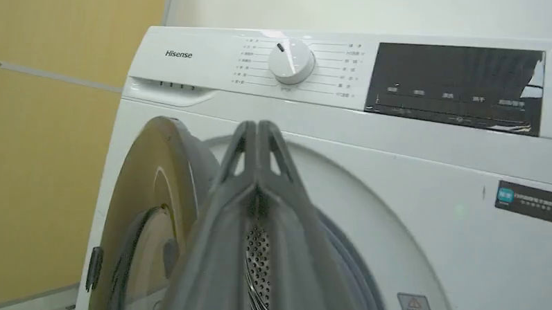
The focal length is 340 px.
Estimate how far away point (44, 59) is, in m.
1.035
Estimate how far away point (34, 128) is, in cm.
102.0
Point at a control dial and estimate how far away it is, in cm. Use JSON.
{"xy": [292, 61], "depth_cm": 44.3}
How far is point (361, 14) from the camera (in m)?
0.970
